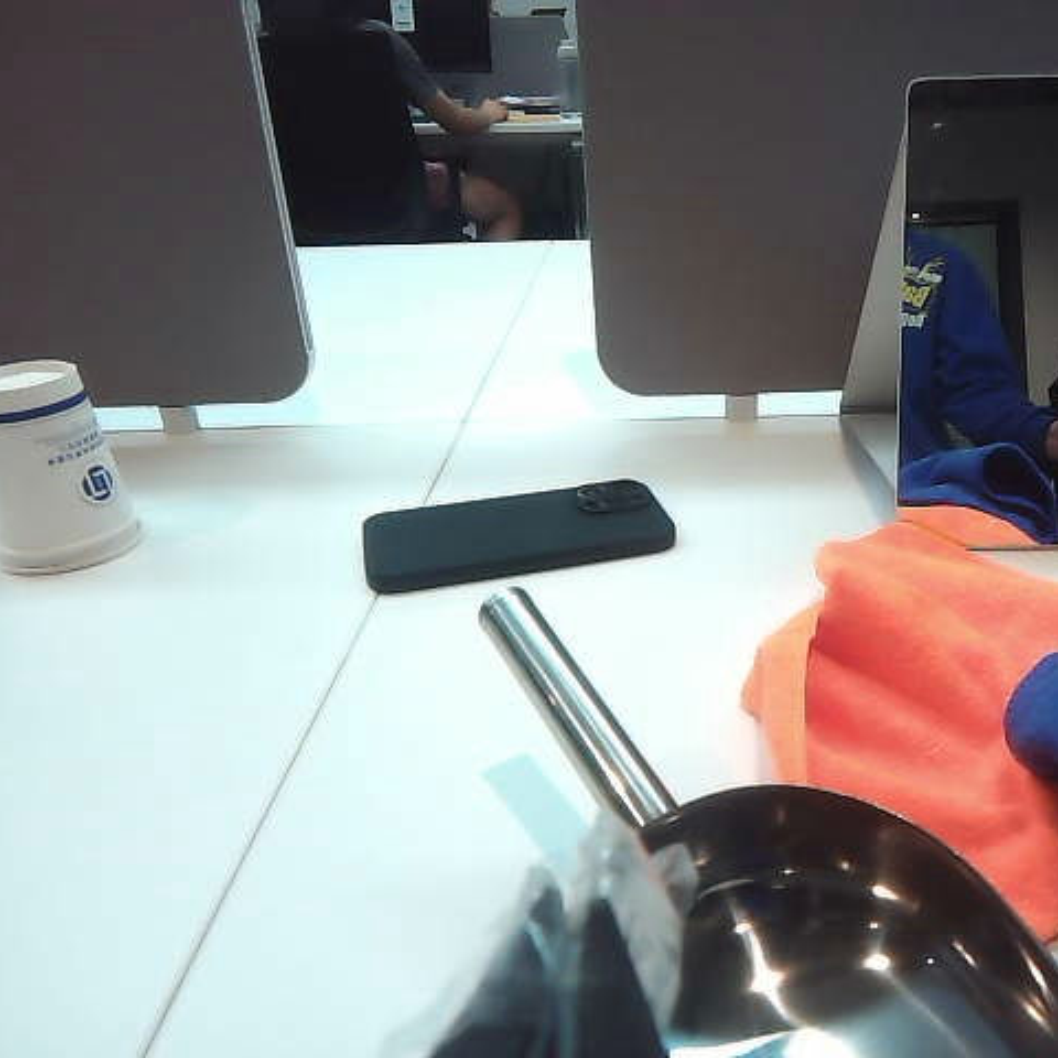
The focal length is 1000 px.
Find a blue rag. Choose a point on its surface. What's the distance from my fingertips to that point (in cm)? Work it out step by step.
Where the fingertips would meet: pixel (568, 932), depth: about 9.5 cm
Blue rag: pixel (992, 479), depth: about 52.5 cm
Ahead = object depth - fingertip depth = 52.5 - 9.5 = 43.0 cm
Right of the fingertips: about 18.0 cm
Down from the fingertips: about -6.5 cm
Straight-line distance = sqrt(ahead^2 + right^2 + down^2) = sqrt(43.0^2 + 18.0^2 + (-6.5)^2) = 47.1 cm
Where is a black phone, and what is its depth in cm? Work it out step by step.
Location: (439, 545)
Edge pixels: (365, 556), (664, 513)
Size in pixels = sqrt((664 - 365)^2 + (556 - 513)^2) = 302 px
Real size: about 16.0 cm
Depth = focal length * real size / size in pixels = 1000 * 16.0 / 302 = 53.0 cm
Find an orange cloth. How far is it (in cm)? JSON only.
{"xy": [876, 695], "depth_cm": 37.8}
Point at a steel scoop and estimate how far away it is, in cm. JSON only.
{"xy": [847, 935], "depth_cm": 25.4}
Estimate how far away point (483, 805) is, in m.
0.356
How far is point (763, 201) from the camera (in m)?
0.644
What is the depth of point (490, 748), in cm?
38.5
